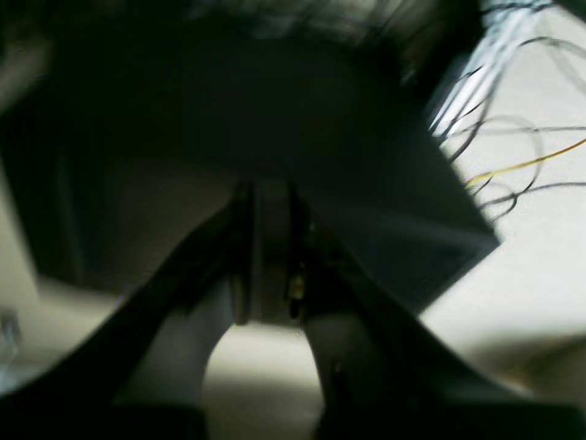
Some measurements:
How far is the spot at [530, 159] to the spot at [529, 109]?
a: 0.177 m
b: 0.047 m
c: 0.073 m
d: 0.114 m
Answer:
b: 0.047 m
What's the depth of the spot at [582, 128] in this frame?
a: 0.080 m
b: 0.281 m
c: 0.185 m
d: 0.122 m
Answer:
b: 0.281 m
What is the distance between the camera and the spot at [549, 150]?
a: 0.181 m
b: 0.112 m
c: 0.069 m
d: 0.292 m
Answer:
d: 0.292 m
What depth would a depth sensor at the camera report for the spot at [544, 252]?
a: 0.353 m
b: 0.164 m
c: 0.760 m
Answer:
a: 0.353 m
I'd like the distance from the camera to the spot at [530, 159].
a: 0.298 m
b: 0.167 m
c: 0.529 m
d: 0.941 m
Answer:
a: 0.298 m
